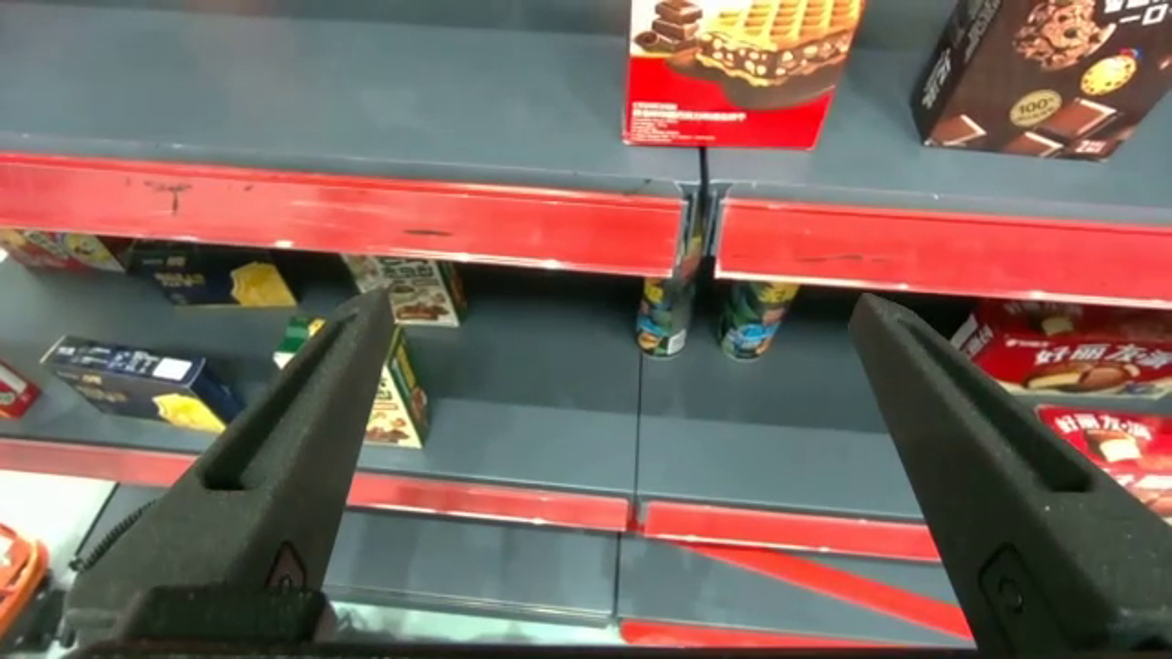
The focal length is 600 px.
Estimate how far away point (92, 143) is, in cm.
31.0
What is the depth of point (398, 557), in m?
1.012
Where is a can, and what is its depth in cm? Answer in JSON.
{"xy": [759, 301], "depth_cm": 66.3}
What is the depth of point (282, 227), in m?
0.316
